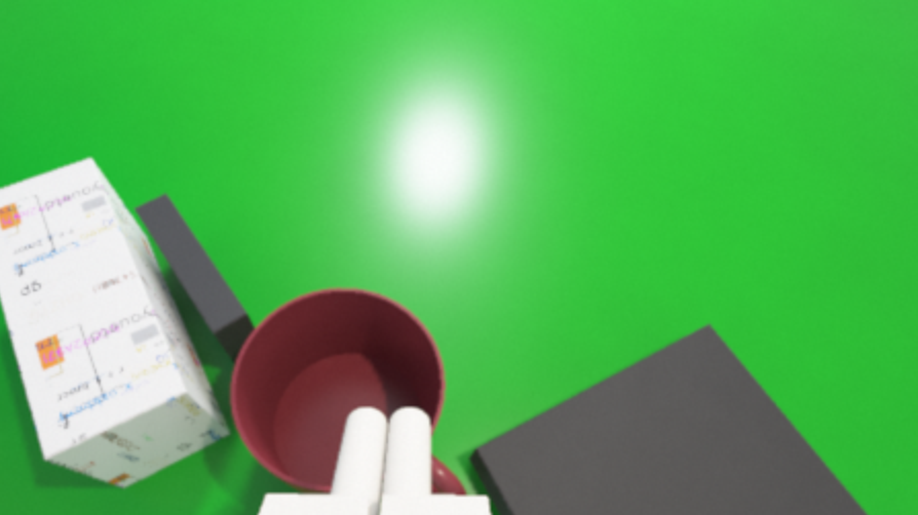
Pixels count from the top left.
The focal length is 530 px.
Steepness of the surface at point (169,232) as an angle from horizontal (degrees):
0
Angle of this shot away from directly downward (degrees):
33
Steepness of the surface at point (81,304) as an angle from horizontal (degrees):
0
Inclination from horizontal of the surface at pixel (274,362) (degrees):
87
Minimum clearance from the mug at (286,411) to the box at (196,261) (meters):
0.018
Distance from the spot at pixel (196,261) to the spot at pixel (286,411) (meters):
0.095
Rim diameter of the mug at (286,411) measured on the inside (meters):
0.090
